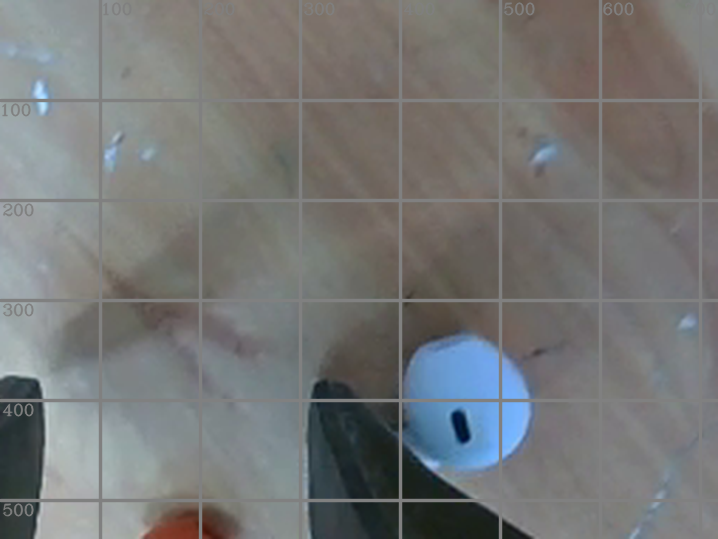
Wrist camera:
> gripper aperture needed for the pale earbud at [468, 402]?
16 millimetres
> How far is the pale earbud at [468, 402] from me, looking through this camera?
138 millimetres
